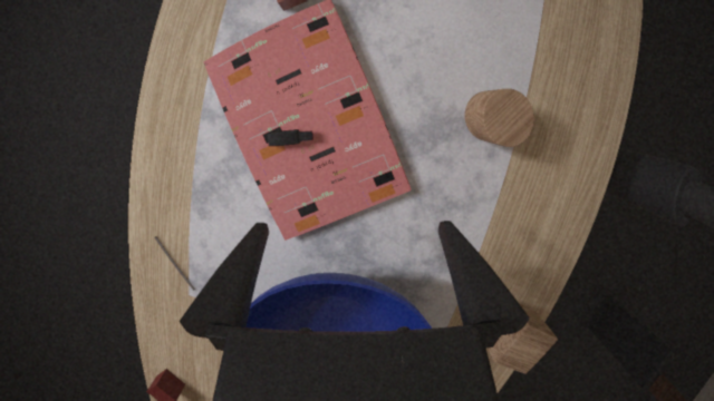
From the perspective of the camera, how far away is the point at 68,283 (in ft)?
3.336

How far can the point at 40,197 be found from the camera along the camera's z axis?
2.964 feet

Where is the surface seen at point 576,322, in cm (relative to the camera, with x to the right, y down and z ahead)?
(94.6, 52.7, 108.0)

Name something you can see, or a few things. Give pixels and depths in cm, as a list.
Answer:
- plug (288, 137): 25.8 cm
- book (315, 96): 25.9 cm
- cube (523, 344): 28.4 cm
- cylinder (500, 117): 23.1 cm

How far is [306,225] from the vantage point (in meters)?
0.290

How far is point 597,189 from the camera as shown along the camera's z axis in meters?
0.296

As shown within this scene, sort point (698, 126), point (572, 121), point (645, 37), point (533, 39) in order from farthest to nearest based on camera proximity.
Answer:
point (698, 126) → point (645, 37) → point (572, 121) → point (533, 39)

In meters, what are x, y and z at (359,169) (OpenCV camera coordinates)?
(0.002, -0.027, 0.277)

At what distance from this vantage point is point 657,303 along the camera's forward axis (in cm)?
109.2

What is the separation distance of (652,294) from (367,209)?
1737mm

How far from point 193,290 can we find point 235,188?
0.136 m

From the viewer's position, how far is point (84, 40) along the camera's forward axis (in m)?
0.747

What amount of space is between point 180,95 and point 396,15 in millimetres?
217

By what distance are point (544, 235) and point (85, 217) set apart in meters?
1.415

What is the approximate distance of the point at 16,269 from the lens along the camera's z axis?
39.77 inches

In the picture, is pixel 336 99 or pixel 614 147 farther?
pixel 614 147

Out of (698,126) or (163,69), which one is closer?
(163,69)

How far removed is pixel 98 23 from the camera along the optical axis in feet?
2.413
